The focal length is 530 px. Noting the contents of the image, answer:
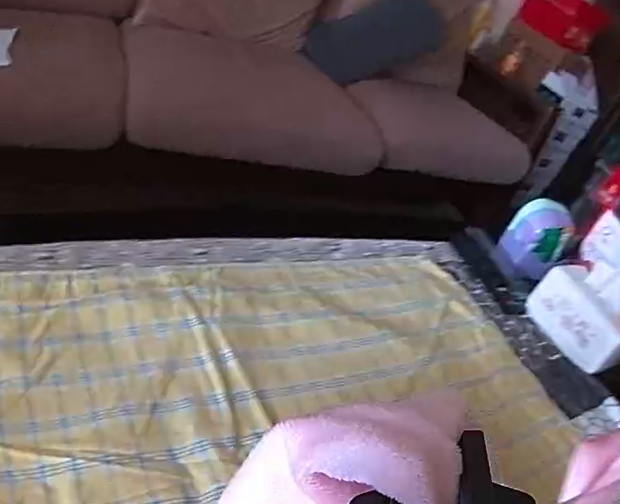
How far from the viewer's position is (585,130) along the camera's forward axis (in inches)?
83.51

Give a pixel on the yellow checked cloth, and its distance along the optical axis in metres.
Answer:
(116, 363), 0.470 metres

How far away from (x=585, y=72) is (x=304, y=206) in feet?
5.348

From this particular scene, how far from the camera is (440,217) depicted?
1.558 metres

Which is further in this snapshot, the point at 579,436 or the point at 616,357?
the point at 616,357

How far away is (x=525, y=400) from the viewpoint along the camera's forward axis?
0.614 metres

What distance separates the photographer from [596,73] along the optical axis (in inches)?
87.54

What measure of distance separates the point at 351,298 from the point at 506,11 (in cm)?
201.2

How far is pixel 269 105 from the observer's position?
113.6 centimetres

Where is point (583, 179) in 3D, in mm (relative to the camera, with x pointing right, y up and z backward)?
(1286, 380, -2302)

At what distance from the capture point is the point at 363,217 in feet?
4.528

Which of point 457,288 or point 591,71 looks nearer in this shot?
point 457,288

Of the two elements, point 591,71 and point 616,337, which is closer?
point 616,337

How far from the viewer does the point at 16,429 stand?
14.84 inches

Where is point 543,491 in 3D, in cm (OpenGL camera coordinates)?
(24.7, -26.2, -49.8)

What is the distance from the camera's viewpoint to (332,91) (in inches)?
51.66

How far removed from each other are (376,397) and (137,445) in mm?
259

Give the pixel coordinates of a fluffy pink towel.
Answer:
(306,501)

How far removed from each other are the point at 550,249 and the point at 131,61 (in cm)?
93.9
